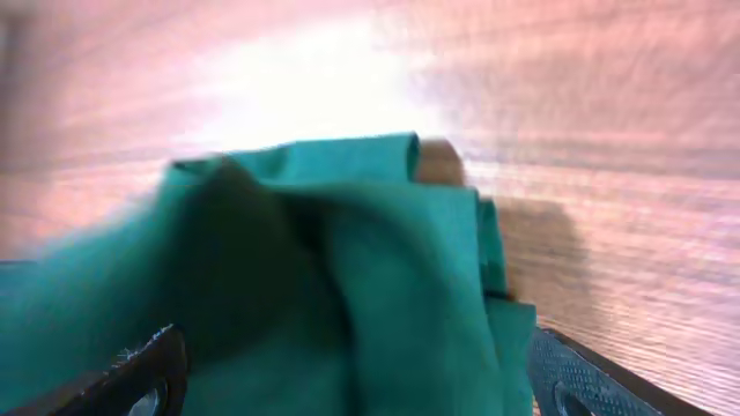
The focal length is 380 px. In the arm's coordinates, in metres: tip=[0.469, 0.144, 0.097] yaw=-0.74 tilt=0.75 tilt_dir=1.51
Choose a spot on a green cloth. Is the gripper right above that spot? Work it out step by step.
Green cloth: pixel (319, 265)
Going straight down, the gripper lands at: (462, 307)
Gap right in the image ≈ -0.078 m
Gap up in the image ≈ 0.018 m
Image right, in the arm's axes = (cos(yaw), sin(yaw)) = (cos(-0.74), sin(-0.74)) = (0.738, -0.674)
Image up, in the arm's axes = (-sin(yaw), cos(yaw)) = (0.674, 0.738)
Move = gap right × image right + gap up × image up = -0.078 × (0.738, -0.674) + 0.018 × (0.674, 0.738) = (-0.045, 0.066) m
New position = tip + move = (0.469, 0.144) + (-0.045, 0.066) = (0.424, 0.210) m
Length of the move = √((-0.045)² + 0.066²) = 0.080 m
Lined up (within 0.02 m)? 0.080 ≥ 0.02, so no
